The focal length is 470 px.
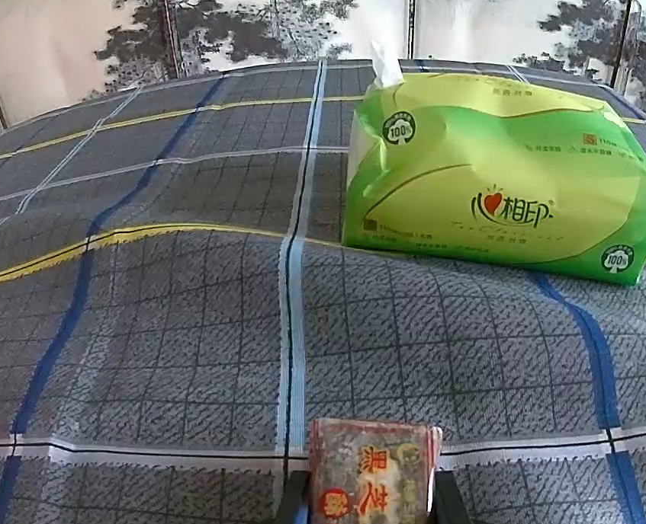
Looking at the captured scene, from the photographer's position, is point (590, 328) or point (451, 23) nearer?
point (590, 328)

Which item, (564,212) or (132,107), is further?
(132,107)

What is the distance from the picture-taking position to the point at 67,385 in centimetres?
15.5

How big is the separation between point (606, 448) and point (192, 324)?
0.496 feet

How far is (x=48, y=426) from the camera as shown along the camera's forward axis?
5.52 inches

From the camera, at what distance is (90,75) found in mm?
896

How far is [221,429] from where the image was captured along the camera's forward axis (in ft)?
0.446

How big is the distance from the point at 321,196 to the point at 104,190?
0.147 metres

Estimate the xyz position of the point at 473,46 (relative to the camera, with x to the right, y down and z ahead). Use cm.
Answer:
(31.3, -49.8, 93.0)

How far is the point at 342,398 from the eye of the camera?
0.141 metres

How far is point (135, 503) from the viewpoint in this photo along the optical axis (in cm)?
11.7

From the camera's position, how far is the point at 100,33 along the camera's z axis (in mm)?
836

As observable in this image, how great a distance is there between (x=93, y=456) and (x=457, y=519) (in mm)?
115

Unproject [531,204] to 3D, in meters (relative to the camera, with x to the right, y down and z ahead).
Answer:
(0.077, -0.024, 0.163)

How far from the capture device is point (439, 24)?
905 mm

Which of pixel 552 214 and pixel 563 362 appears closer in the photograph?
pixel 563 362

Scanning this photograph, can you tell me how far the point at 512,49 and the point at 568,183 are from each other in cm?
94.5

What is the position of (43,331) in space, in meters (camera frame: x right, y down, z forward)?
(-0.125, 0.024, 0.181)

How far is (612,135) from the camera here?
0.531 ft

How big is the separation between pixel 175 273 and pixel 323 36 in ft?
2.850

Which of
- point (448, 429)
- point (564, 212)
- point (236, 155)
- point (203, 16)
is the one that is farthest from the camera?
point (203, 16)

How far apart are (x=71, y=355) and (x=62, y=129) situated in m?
0.359

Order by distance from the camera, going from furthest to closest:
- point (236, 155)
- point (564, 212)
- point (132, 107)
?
1. point (132, 107)
2. point (236, 155)
3. point (564, 212)
